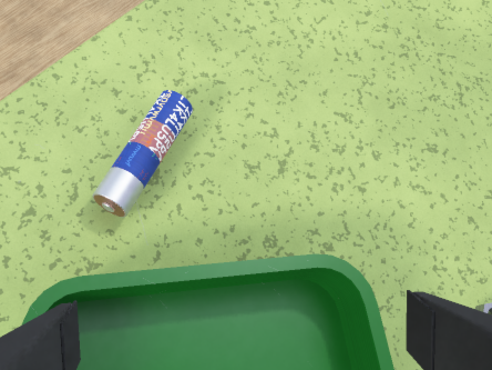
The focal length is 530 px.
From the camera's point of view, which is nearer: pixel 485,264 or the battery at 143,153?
The battery at 143,153
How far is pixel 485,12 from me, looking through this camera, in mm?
362mm
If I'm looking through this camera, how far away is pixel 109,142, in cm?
25.7cm
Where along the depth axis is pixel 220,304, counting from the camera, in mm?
241mm
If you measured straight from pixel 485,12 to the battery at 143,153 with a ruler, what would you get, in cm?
25.6cm
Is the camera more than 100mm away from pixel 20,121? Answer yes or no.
Yes
